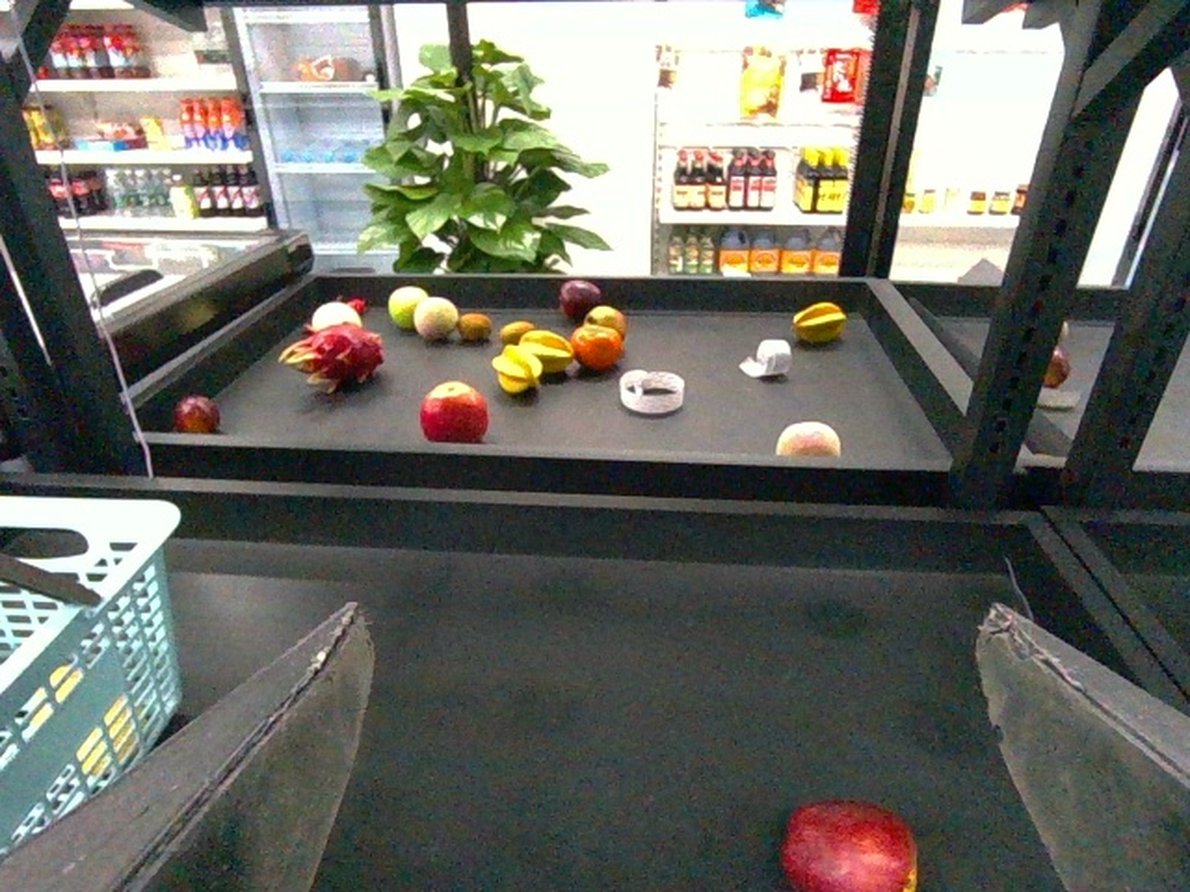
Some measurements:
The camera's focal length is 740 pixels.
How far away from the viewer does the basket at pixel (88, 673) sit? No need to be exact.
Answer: approx. 51 cm
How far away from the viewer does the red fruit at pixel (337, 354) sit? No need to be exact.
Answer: approx. 119 cm
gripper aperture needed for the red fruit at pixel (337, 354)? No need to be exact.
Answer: approx. 9 cm
